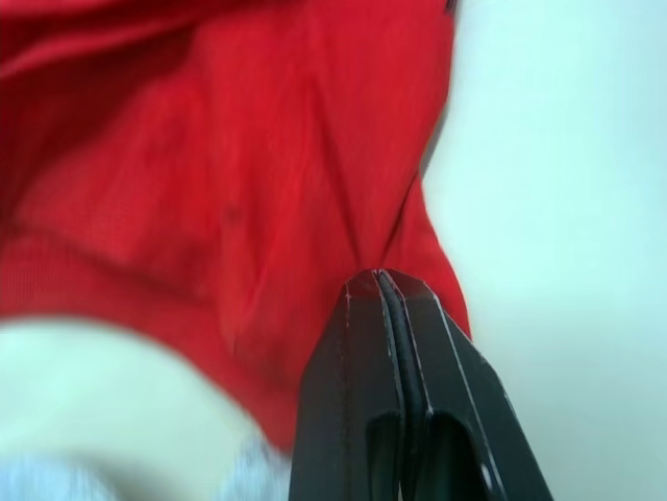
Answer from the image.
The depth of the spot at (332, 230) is 98 mm.
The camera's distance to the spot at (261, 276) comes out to 94 mm.
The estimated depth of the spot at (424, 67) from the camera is 105 mm.
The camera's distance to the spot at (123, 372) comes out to 104 mm.
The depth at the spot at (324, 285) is 94 mm.
